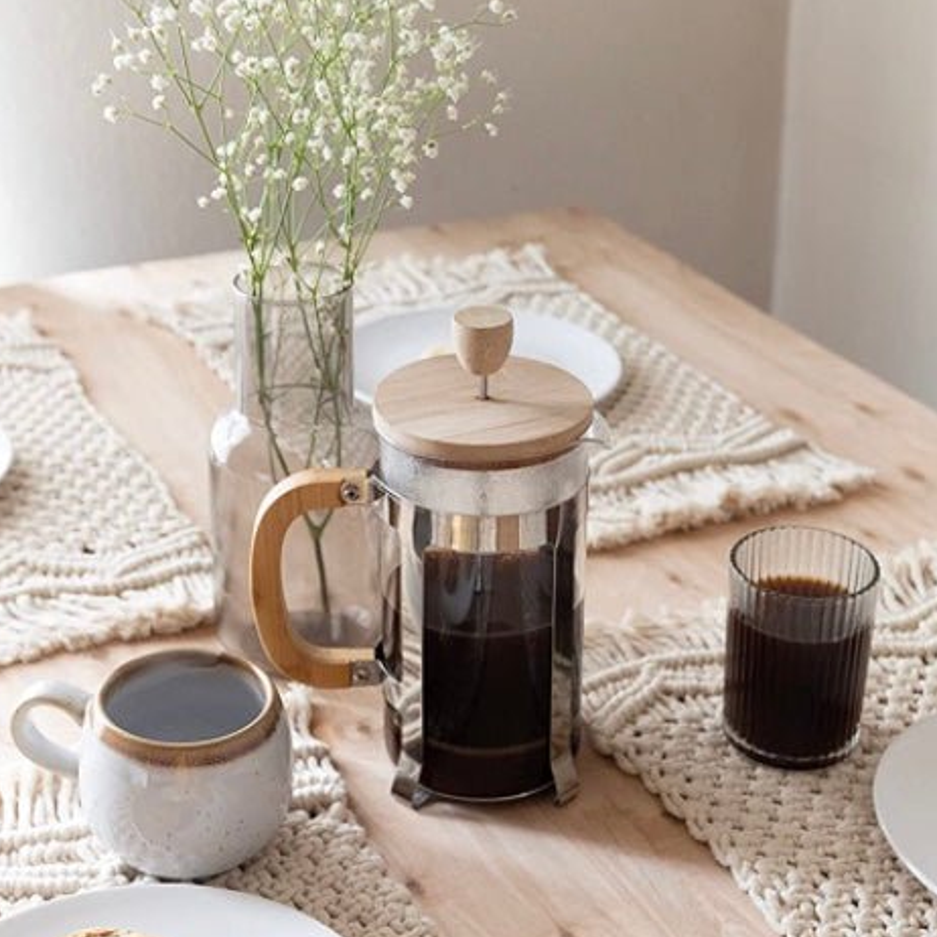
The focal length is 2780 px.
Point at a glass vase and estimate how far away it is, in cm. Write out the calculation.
Position in the image: (286, 443)
Opposite edges: (270, 666), (286, 276)
Span in pixels = sqrt((286 - 270)^2 + (666 - 276)^2) = 390 px
Actual span ≈ 19.2 cm
Depth = focal length * actual span / span in pixels = 2780 * 19.2 / 390 = 136.9 cm
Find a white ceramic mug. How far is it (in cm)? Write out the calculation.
Position in the image: (173, 759)
Opposite edges: (17, 706), (289, 800)
Span in pixels = sqrt((289 - 17)^2 + (800 - 706)^2) = 288 px
Actual span ≈ 12.7 cm
Depth = focal length * actual span / span in pixels = 2780 * 12.7 / 288 = 122.6 cm
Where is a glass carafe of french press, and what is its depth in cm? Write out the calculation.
Position in the image: (463, 566)
Opposite edges: (455, 798), (471, 307)
Span in pixels = sqrt((471 - 455)^2 + (798 - 307)^2) = 491 px
Actual span ≈ 22.4 cm
Depth = focal length * actual span / span in pixels = 2780 * 22.4 / 491 = 126.8 cm
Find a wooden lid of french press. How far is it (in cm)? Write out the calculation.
Position in the image: (483, 400)
Opposite edges: (376, 398), (591, 404)
Span in pixels = sqrt((591 - 376)^2 + (404 - 398)^2) = 215 px
Actual span ≈ 9.6 cm
Depth = focal length * actual span / span in pixels = 2780 * 9.6 / 215 = 124.1 cm
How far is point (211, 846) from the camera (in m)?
1.228
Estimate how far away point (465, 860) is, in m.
1.276
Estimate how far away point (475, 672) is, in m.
1.278
